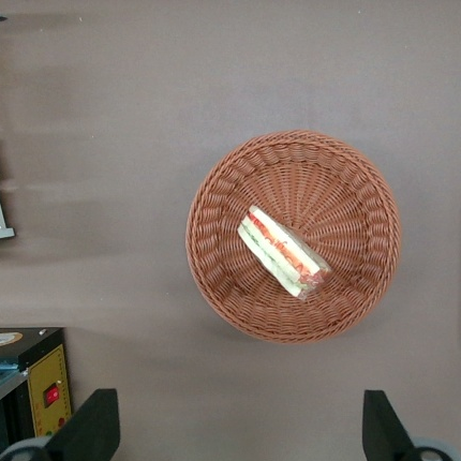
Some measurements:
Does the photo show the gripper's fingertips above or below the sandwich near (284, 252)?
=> Below
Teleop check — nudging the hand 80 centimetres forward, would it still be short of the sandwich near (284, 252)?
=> No
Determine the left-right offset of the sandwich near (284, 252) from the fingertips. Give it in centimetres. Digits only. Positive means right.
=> 2.6
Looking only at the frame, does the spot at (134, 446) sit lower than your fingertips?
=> Yes
